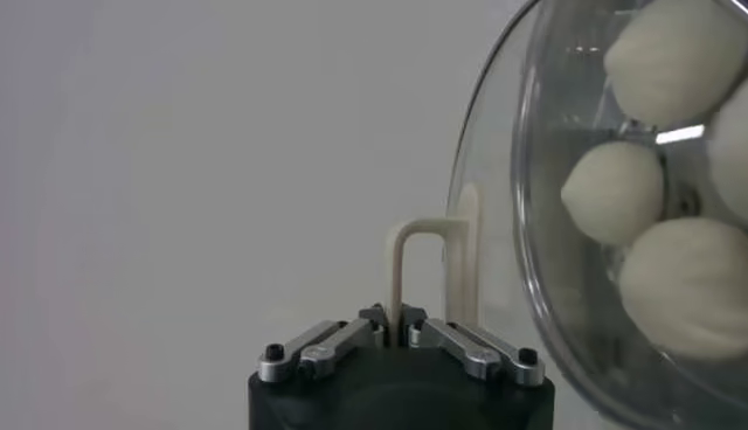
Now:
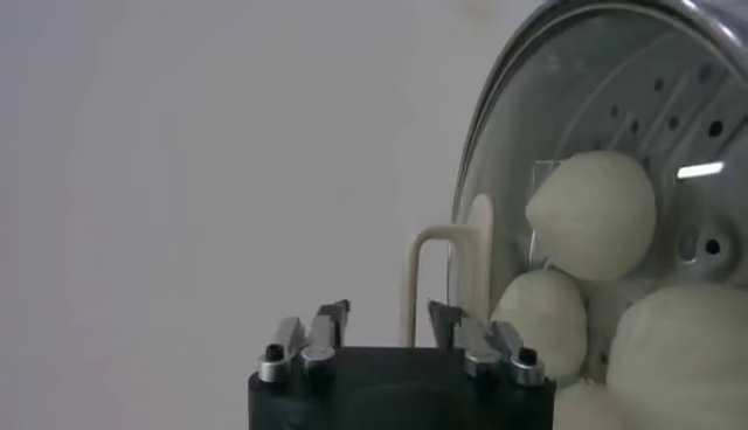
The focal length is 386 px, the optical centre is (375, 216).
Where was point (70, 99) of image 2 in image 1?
[133, 42]
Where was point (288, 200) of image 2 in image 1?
[339, 131]
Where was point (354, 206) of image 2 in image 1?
[405, 135]
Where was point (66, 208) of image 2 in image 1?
[132, 144]
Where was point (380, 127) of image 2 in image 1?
[429, 57]
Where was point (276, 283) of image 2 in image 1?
[330, 212]
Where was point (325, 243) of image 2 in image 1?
[377, 173]
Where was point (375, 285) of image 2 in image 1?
[427, 213]
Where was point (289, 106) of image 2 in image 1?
[339, 40]
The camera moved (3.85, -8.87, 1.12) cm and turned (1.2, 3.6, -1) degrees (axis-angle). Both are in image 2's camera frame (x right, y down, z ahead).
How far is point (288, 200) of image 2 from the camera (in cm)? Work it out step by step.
In image 1: (339, 131)
Lens distortion: small
With the camera's turn undone = (339, 131) rotated by (-1.2, -3.6, 1) degrees = (316, 138)
Disparity in y = 138 - 200 = -62 px
Pixels from centre = 138 - 216 = -78 px
Depth = (focal length * move down - pixels from centre * move ahead) / disparity = (386 * (-8.87) - (-78) * 1.12) / (-62) = (-3423.82 - (-87.36)) / (-62) = -3336.46 / (-62) = 53.8 cm
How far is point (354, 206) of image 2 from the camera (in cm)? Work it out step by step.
In image 1: (405, 135)
Lens distortion: small
With the camera's turn undone = (405, 135) rotated by (-1.2, -3.6, 1) degrees = (382, 144)
Disparity in y = 144 - 206 = -62 px
Pixels from centre = 144 - 216 = -72 px
Depth = (focal length * move down - pixels from centre * move ahead) / disparity = (386 * (-8.87) - (-72) * 1.12) / (-62) = (-3423.82 - (-80.64)) / (-62) = -3343.18 / (-62) = 53.9 cm
